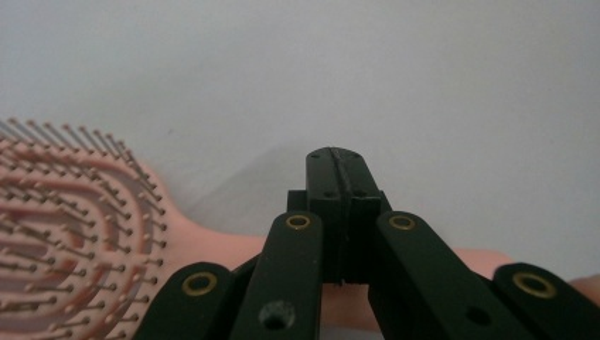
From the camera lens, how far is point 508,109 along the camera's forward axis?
0.155m

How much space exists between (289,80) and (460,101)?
0.086m

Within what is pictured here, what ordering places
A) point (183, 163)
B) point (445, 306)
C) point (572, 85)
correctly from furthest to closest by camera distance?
point (572, 85) → point (183, 163) → point (445, 306)

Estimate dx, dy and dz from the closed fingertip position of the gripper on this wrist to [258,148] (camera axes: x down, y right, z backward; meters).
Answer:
(-0.011, -0.027, -0.013)

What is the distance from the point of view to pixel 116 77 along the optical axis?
4.95 inches

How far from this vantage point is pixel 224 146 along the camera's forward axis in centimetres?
12.3

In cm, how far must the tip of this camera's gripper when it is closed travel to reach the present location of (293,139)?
2.6

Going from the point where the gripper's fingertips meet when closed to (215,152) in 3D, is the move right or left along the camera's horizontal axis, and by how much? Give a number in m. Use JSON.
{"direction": "left", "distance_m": 0.043}

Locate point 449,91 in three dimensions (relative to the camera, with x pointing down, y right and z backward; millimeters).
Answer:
(-39, 74, -153)

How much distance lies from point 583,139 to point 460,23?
8.8 cm

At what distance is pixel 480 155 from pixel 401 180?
0.044 metres

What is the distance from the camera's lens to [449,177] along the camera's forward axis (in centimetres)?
13.6

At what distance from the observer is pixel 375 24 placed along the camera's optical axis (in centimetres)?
16.0

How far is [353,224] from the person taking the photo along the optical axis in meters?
0.079

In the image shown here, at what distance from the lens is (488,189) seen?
0.138 metres

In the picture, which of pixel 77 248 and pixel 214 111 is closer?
pixel 77 248

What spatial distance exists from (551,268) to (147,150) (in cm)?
17.1

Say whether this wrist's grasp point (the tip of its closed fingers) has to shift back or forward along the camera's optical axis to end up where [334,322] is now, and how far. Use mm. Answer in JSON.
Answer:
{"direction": "back", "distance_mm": 21}

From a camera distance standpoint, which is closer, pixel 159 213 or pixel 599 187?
pixel 159 213

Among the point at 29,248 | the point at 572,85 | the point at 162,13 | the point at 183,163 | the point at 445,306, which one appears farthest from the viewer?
the point at 572,85

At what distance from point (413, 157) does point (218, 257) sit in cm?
9.3

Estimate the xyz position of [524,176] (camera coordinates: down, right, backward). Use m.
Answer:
(0.003, 0.105, -0.143)

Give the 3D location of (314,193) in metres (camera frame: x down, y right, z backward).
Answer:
(0.006, 0.004, -0.079)

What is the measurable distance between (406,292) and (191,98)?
10.9cm

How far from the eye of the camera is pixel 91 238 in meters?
0.084

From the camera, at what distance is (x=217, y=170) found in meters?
0.119

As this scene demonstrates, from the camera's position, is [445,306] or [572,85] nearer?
[445,306]
